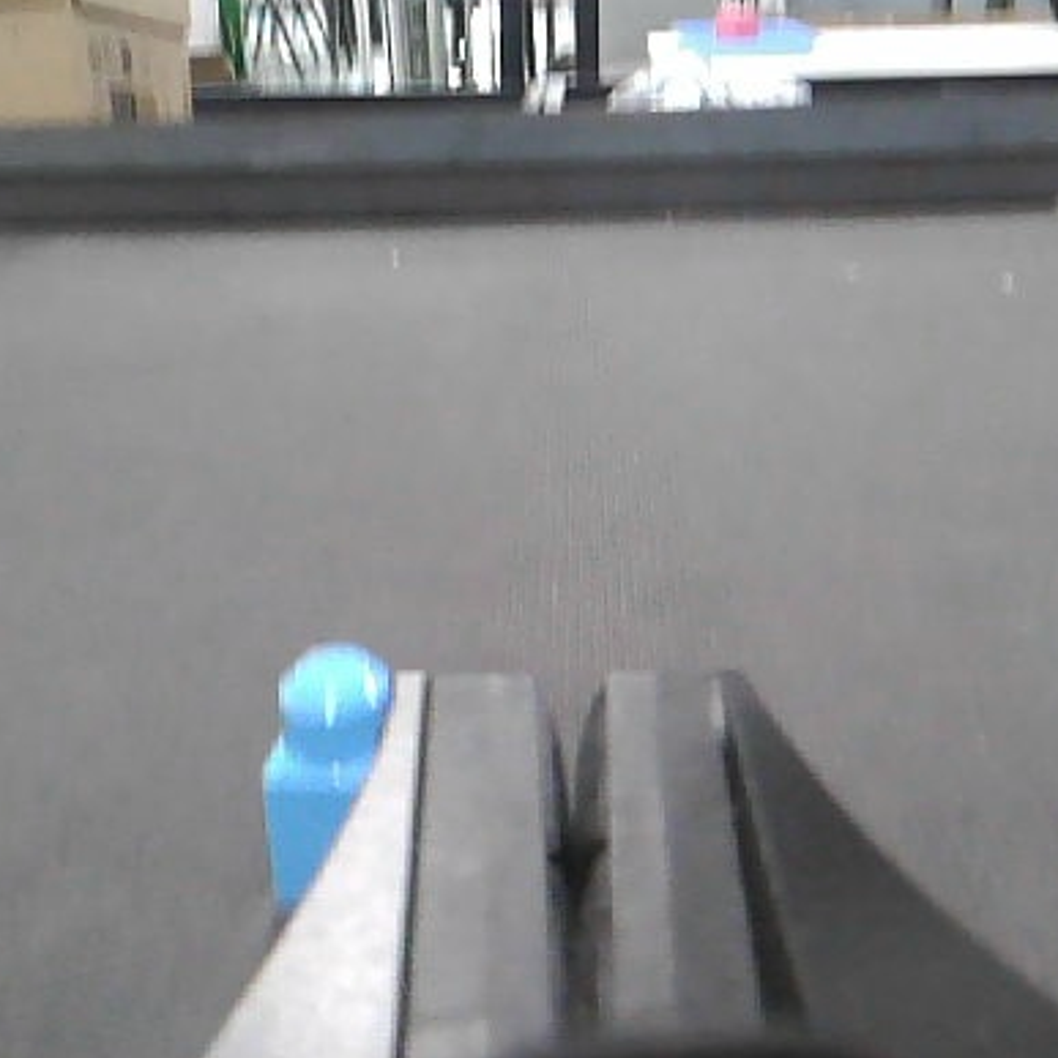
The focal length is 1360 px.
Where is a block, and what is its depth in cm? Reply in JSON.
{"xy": [326, 764], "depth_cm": 32.6}
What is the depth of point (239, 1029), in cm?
7.7
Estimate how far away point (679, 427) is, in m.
0.623
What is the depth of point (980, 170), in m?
1.002
